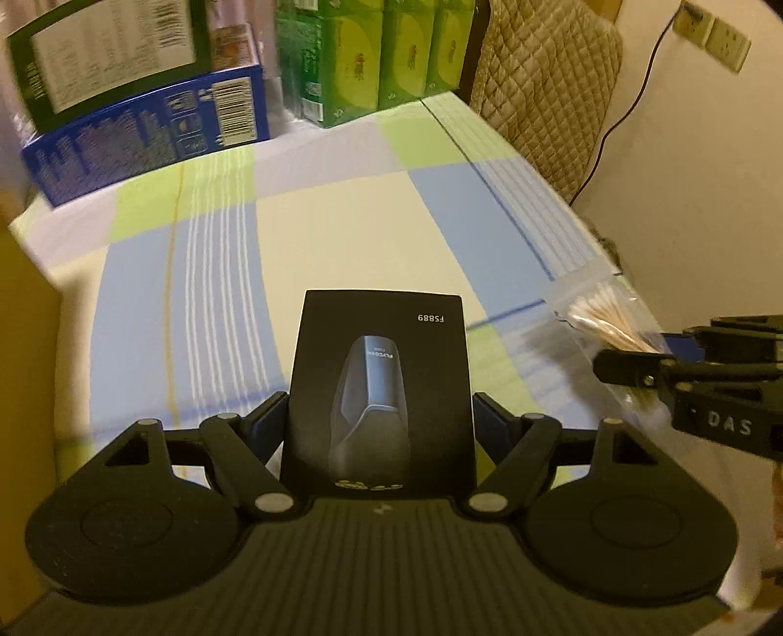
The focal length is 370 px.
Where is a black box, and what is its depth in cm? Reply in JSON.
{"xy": [379, 407], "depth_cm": 13.9}
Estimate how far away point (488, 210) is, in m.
0.318
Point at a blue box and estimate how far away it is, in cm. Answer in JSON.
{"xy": [213, 111], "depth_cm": 29.3}
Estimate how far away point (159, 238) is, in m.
0.266
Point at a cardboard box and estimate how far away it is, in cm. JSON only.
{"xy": [406, 29], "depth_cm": 32.6}
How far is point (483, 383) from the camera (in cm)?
22.8
